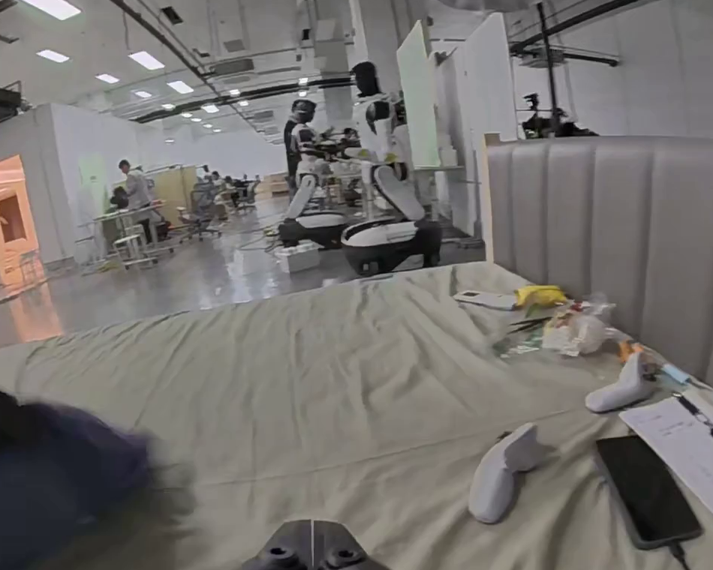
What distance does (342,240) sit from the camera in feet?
10.483

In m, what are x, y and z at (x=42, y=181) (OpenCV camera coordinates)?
(-5.194, -1.953, 5.795)

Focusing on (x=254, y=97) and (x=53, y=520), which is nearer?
(x=53, y=520)

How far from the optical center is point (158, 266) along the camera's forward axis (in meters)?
5.042

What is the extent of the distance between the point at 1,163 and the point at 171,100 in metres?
3.324

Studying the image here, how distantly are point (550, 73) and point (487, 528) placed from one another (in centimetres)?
148.6

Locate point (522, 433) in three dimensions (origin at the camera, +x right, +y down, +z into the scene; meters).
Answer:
(0.178, 0.151, 0.410)

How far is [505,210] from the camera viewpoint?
3.605 ft

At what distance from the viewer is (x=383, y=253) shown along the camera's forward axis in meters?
2.958

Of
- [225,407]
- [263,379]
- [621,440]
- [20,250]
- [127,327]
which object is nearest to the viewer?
[621,440]

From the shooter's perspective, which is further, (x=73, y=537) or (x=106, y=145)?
(x=106, y=145)

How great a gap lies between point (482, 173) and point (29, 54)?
834.8 centimetres

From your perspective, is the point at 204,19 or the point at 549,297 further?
the point at 204,19

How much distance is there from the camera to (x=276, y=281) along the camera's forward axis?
3438 mm

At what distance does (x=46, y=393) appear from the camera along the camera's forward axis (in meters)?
0.697

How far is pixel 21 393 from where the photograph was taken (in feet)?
2.314

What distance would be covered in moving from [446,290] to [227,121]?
7341 mm

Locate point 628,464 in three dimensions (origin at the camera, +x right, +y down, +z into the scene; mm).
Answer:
(308, 185, 385)

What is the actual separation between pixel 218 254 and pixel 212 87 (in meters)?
3.976

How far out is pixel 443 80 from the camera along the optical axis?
3944mm

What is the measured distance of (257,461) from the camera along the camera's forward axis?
479 mm

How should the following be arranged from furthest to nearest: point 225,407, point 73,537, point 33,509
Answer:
point 225,407 → point 73,537 → point 33,509

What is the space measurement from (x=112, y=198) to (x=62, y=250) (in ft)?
5.407
